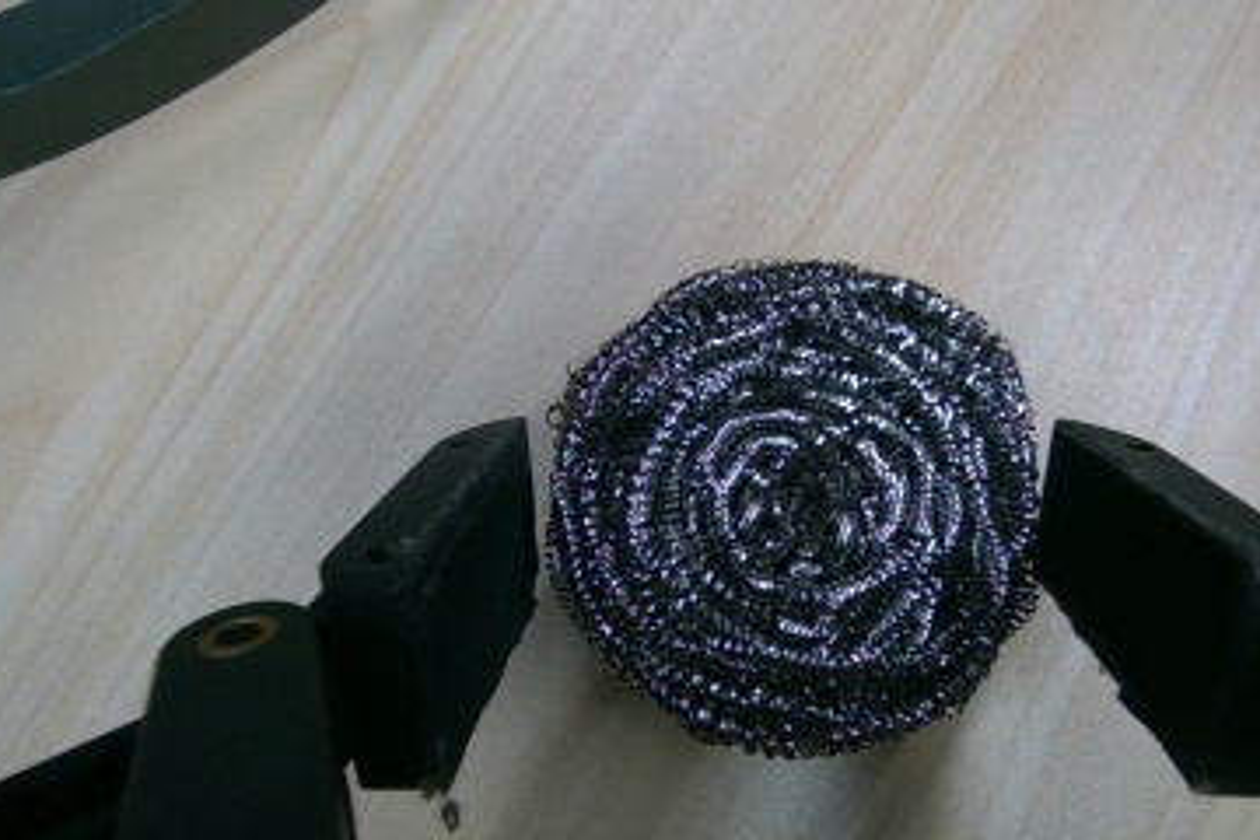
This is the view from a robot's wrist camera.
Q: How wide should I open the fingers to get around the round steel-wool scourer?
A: 2.1 in.
